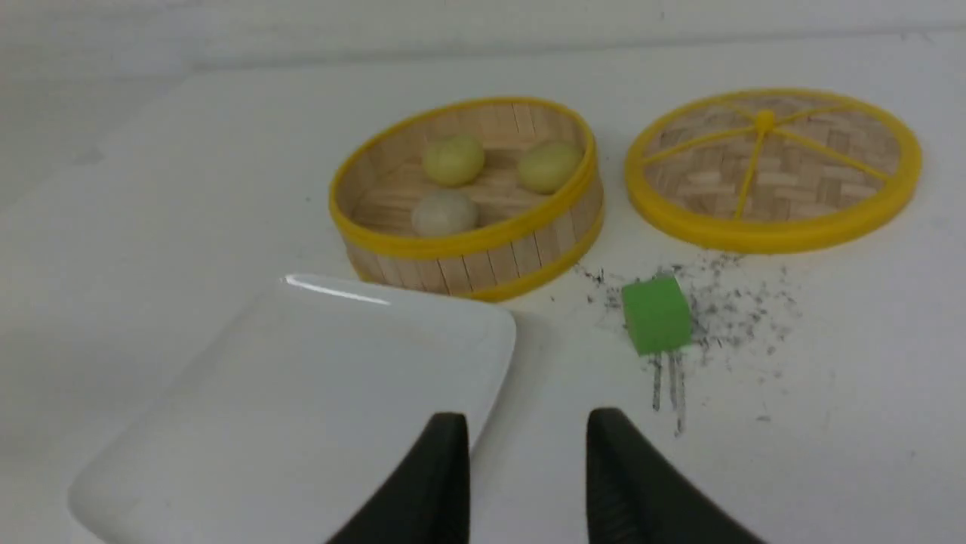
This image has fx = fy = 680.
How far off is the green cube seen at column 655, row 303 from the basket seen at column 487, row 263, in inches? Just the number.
4.9
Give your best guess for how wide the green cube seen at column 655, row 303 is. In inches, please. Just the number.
1.6
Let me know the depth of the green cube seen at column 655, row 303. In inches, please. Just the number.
16.9
